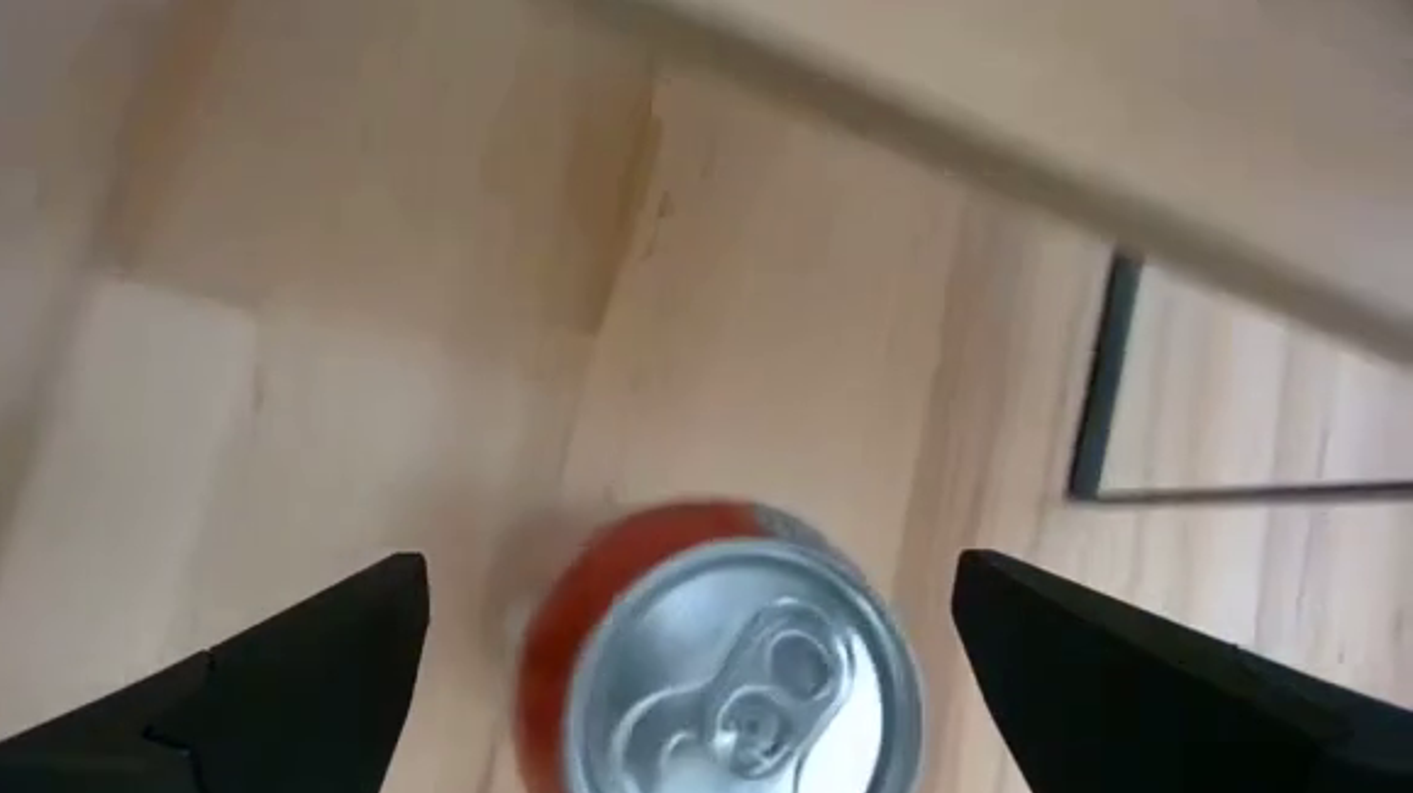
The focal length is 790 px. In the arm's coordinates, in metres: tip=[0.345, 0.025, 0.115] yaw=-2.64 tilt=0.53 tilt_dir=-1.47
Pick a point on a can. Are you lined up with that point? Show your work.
Can: at (721, 723)
Spot straight below the gripper: (568, 558)
Offset right in the image ≈ 0.005 m
Offset up in the image ≈ -0.021 m
Image right, in the arm's axes = (cos(yaw), sin(yaw)) = (cos(-2.64), sin(-2.64)) = (-0.877, -0.481)
Image up, in the arm's axes = (-sin(yaw), cos(yaw)) = (0.481, -0.877)
Move = offset right * image right + offset up * image up = 0.005 * (-0.877, -0.481) + (-0.021) * (0.481, -0.877) = (-0.014, 0.016) m
Goal = tip + move = (0.345, 0.025) + (-0.014, 0.016) = (0.331, 0.041) m
Distance to move = sqrt((-0.014)^2 + 0.016^2) = 0.021 m
Lined up (within 0.02 m)? 0.021 >= 0.02, so no
